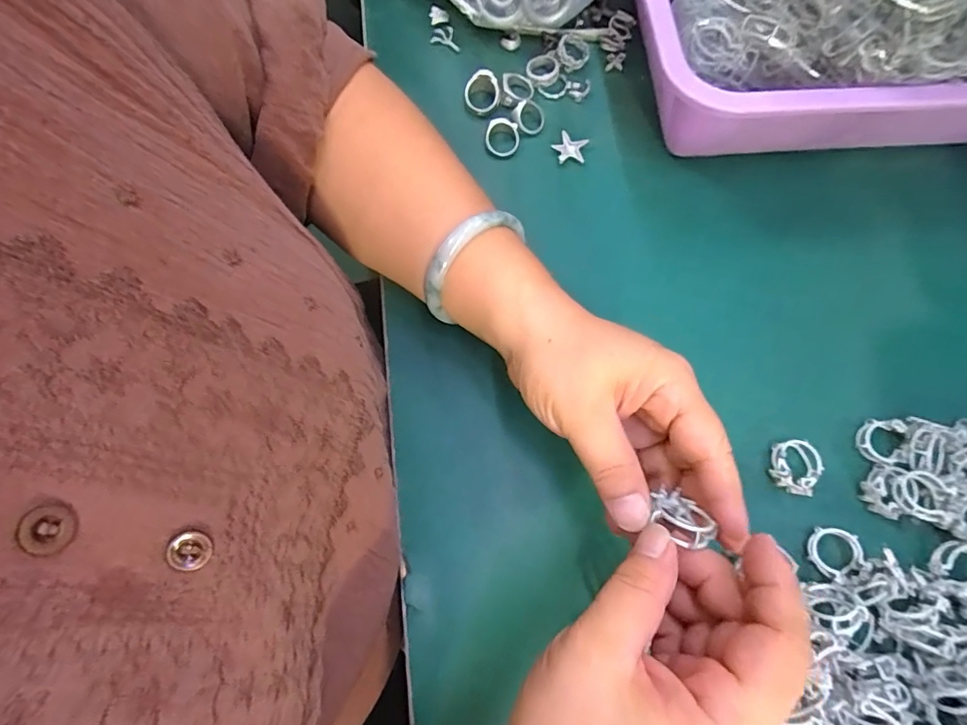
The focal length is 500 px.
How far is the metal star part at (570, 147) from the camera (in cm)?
34.1
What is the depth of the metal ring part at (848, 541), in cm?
26.9
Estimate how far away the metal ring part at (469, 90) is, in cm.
34.2
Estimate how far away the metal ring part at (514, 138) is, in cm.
34.0
